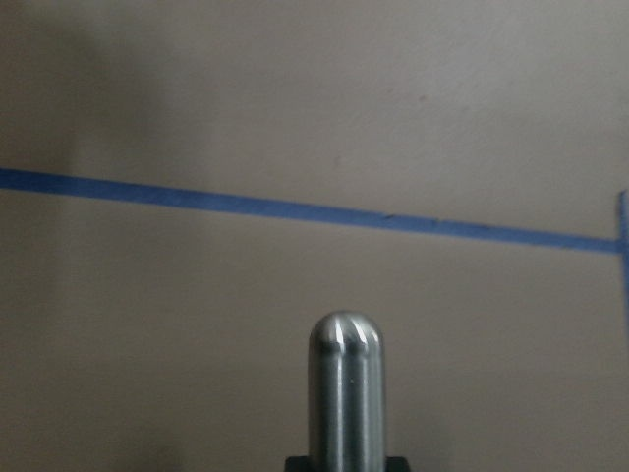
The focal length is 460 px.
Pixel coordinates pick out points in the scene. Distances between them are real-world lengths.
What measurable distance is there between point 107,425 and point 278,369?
81 mm

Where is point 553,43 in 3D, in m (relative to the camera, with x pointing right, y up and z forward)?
(0.165, 0.135, 0.314)

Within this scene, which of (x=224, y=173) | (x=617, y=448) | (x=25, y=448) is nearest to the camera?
(x=25, y=448)

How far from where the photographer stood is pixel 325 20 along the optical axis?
27.3cm

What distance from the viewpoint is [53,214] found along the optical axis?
217 mm

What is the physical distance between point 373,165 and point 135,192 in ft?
0.43

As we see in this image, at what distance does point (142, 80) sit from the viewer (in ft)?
0.78

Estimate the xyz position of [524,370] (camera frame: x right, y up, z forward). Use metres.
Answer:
(0.120, -0.075, 0.262)

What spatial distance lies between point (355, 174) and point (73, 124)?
0.15 metres

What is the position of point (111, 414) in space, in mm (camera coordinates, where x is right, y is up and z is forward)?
(-92, -79, 206)

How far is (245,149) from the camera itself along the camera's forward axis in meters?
0.25

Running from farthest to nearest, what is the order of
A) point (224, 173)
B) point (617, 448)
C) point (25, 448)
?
point (617, 448) > point (224, 173) > point (25, 448)

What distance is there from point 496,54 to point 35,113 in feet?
0.90

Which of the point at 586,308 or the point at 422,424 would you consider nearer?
the point at 422,424

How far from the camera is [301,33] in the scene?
26.7 cm

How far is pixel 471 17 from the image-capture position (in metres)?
0.30

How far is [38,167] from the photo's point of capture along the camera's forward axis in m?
0.22

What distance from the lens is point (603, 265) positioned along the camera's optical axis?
0.949 feet

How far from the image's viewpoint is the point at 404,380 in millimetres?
243

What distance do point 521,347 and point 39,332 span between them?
0.25 metres

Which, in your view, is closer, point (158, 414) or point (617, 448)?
point (158, 414)

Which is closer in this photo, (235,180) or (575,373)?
(235,180)

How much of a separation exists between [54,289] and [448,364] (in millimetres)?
203
